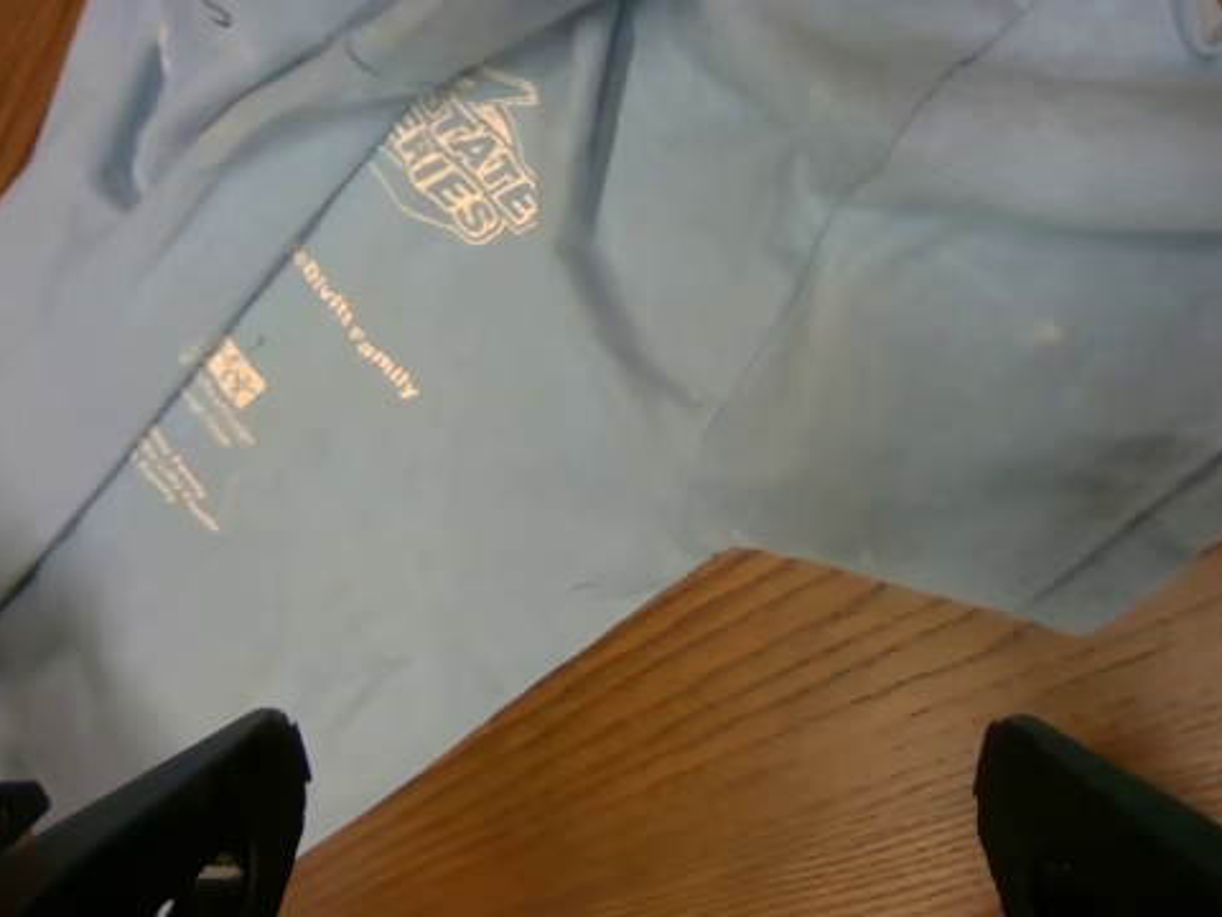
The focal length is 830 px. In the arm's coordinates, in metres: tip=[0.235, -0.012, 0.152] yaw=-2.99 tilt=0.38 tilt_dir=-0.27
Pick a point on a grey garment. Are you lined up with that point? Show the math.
Grey garment: pixel (910, 291)
Spot straight below the gripper: (832, 433)
Offset right in the picture ≈ 0.018 m
Offset up in the picture ≈ 0.041 m
Picture right, in the arm's axes = (cos(yaw), sin(yaw)) = (cos(-2.99), sin(-2.99)) = (-0.989, -0.151)
Picture up, in the arm's axes = (-sin(yaw), cos(yaw)) = (0.151, -0.989)
Move = offset right × picture right + offset up × picture up = 0.018 × (-0.989, -0.151) + 0.041 × (0.151, -0.989) = (-0.012, -0.043) m
Target = tip + move = (0.235, -0.012) + (-0.012, -0.043) = (0.223, -0.055) m
Length of the move = √((-0.012)² + (-0.043)²) = 0.045 m
Lined up (within 0.02 m)? 0.045 ≥ 0.02, so no
